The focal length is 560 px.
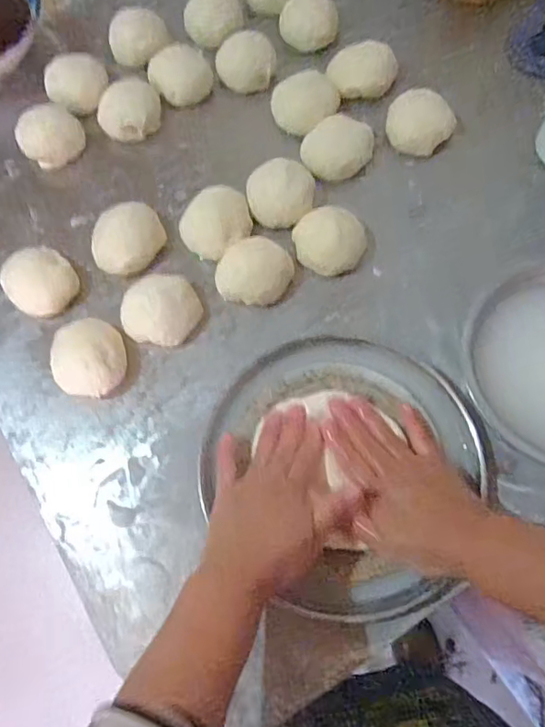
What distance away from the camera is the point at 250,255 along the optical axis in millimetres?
543

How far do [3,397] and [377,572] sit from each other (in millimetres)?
376

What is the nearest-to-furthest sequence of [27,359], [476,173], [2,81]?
1. [27,359]
2. [476,173]
3. [2,81]

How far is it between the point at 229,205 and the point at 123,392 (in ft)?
0.710

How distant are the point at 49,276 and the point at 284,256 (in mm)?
233

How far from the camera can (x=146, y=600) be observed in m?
0.468

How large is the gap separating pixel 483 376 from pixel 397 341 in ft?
0.272

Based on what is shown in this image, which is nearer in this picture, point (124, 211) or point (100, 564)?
point (100, 564)

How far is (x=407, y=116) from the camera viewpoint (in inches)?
23.49

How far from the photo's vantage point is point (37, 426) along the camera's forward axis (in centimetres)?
52.3

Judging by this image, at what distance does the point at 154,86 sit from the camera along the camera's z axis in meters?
0.632

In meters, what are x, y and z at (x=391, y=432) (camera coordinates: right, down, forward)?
(0.103, 0.060, 0.484)

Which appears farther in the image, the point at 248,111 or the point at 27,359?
the point at 248,111

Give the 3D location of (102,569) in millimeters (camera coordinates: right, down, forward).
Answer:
(-144, 175, 473)

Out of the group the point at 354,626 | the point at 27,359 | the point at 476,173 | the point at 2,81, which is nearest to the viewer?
the point at 354,626

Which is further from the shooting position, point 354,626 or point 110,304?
point 110,304

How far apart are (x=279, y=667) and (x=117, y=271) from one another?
0.391 m

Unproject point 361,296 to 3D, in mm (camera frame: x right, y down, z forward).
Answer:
(89, -67, 556)

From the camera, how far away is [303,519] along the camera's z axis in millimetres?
415

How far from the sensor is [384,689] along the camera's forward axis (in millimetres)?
509

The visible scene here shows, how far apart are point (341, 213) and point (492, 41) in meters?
0.310

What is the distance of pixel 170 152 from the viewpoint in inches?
24.44

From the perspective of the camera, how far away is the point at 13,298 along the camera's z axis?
552mm
